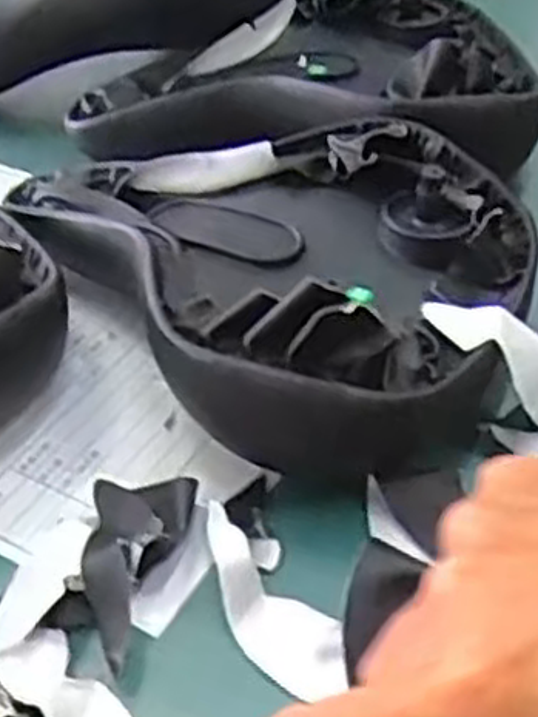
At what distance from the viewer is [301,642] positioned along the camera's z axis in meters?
0.360

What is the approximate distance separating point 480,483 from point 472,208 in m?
0.232

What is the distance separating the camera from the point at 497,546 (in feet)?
0.758

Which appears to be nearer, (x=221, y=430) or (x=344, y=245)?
(x=221, y=430)

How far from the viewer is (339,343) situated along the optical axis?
391 mm

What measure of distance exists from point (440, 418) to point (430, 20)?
0.304m

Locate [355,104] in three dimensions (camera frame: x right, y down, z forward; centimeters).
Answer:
(4.3, -12.5, 51.9)

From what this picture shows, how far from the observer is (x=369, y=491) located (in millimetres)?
404

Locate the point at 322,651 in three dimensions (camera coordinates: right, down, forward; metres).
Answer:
(0.017, 0.095, 0.358)

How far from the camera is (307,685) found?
35.0 cm

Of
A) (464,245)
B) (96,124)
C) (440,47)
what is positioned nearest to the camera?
(464,245)

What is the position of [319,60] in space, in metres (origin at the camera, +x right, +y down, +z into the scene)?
(0.029, -0.167, 0.588)

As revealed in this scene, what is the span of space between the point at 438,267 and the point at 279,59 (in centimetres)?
19.6

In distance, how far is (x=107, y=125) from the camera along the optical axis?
57.2 cm

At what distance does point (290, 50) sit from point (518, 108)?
0.143 metres

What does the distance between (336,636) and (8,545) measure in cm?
12.6

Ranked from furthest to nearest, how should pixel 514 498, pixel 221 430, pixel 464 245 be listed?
pixel 464 245 > pixel 221 430 > pixel 514 498

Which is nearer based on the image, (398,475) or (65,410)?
(398,475)

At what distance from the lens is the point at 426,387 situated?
39.7 centimetres

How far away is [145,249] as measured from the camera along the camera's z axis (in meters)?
0.446

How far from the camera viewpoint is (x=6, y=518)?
16.11 inches
